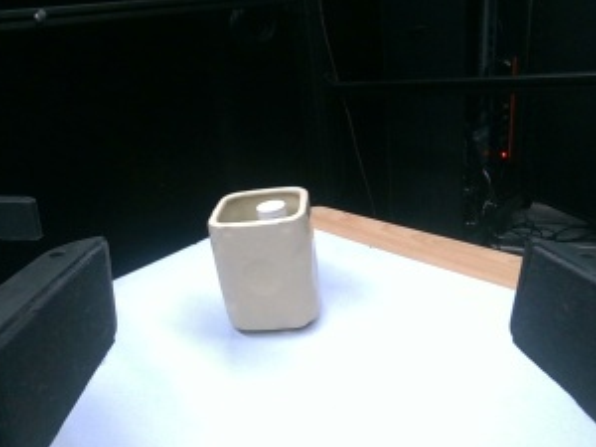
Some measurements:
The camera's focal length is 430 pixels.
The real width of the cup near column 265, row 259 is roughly 83 mm.
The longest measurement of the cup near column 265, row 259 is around 133 mm.
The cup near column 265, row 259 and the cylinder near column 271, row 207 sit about 57 mm from each other.
